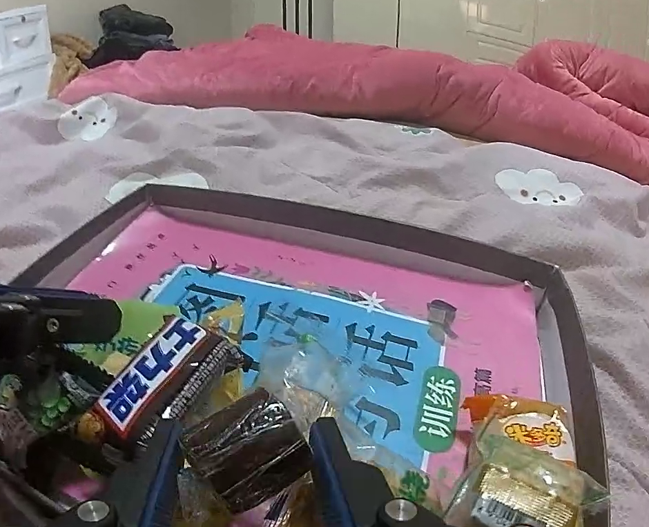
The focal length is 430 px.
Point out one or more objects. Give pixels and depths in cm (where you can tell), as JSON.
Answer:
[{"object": "orange cracker pack", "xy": [522, 432]}, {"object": "green-gold pack", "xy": [522, 501], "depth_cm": 9.9}]

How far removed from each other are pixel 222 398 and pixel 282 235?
0.526ft

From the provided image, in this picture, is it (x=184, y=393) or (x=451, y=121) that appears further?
(x=451, y=121)

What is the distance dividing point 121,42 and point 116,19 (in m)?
0.25

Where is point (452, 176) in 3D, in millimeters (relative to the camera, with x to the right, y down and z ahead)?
(121, -82, 379)

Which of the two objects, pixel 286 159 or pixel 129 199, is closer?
pixel 129 199

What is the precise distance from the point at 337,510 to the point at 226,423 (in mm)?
40

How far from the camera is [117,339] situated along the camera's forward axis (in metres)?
0.16

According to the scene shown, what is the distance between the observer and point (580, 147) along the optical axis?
575mm

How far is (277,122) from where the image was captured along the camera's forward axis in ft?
1.54

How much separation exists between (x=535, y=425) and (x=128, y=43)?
2.16m

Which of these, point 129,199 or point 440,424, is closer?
point 440,424

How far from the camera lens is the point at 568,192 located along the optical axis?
1.264 ft

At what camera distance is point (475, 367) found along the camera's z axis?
0.678 ft

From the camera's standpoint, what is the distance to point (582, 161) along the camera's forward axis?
58.5 centimetres

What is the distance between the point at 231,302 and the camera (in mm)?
234

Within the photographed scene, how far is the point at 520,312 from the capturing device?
9.41 inches

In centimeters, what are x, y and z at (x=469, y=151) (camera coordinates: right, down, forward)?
(16.2, -12.5, 43.8)
